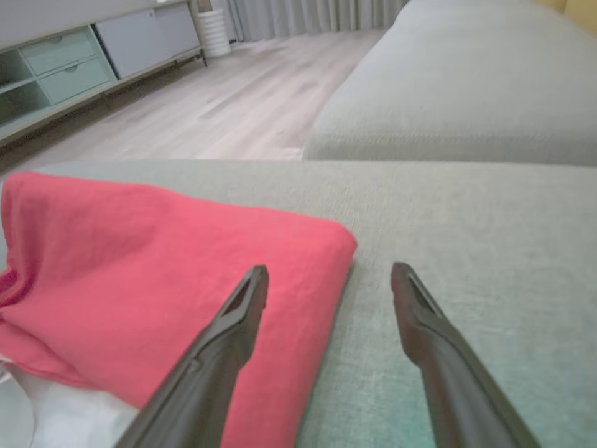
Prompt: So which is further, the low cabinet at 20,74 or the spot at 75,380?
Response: the low cabinet at 20,74

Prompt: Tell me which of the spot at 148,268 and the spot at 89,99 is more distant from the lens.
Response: the spot at 89,99

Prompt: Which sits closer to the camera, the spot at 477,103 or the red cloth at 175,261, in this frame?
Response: the red cloth at 175,261

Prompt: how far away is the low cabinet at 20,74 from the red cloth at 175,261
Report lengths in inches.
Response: 86 in

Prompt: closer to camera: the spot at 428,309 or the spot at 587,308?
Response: the spot at 428,309

